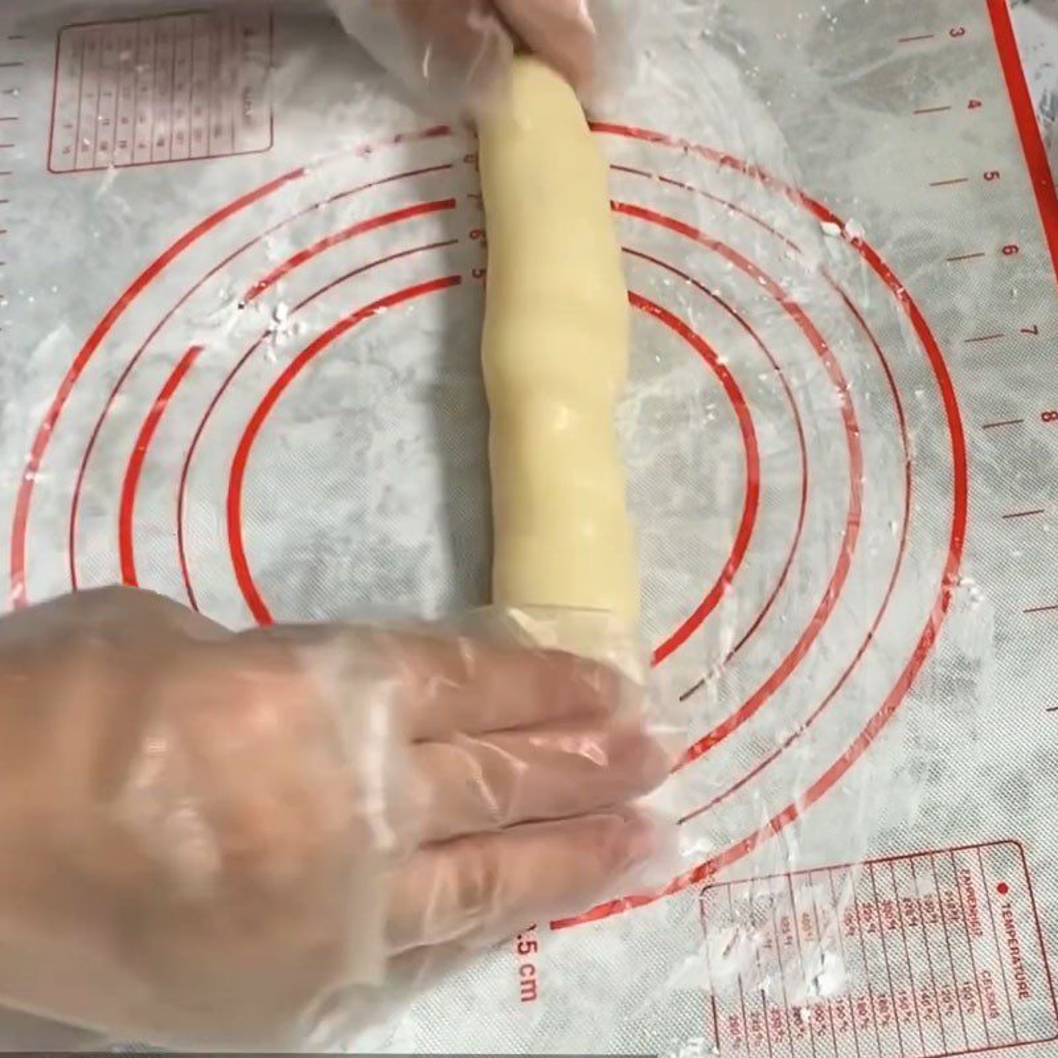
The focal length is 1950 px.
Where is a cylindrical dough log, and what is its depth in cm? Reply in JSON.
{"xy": [554, 356], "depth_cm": 49.0}
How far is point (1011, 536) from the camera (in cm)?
48.3
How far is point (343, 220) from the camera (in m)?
0.541
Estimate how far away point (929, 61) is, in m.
0.548
